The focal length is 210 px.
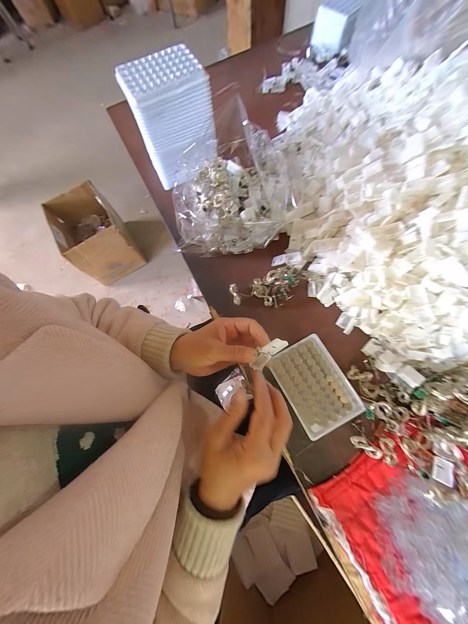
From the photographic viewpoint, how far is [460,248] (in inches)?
10.96

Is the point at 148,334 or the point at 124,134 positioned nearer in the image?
the point at 148,334

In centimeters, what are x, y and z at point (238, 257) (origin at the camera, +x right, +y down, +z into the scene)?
(1.0, -10.7, 41.7)

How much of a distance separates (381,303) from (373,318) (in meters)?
0.03

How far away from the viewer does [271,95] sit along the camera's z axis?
56.3 cm

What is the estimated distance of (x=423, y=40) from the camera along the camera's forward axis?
325 millimetres

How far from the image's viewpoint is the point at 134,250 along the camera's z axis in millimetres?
1109

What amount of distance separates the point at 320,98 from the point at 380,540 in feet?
2.45

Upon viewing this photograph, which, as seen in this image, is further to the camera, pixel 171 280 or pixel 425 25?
pixel 171 280

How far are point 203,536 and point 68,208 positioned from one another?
1.50 meters

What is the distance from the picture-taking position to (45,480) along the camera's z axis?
163 millimetres

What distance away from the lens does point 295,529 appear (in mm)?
761

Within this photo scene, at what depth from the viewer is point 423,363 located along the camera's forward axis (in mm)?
290

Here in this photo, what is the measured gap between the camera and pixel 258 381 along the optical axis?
25.4 centimetres

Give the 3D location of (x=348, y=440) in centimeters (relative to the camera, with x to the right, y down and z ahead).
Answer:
(16.8, 18.7, 31.0)

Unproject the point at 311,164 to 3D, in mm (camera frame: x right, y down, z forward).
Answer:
(148, -281, 404)

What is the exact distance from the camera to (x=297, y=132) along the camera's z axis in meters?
0.46

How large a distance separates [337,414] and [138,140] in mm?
712

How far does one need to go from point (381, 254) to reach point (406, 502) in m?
0.33

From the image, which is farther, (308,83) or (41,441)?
(308,83)

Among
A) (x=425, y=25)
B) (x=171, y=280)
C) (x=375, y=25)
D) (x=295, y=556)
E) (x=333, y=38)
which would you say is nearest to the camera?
(x=425, y=25)

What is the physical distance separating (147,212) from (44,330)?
4.597 ft

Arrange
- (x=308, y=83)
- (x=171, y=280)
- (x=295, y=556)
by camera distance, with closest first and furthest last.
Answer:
(x=308, y=83)
(x=295, y=556)
(x=171, y=280)
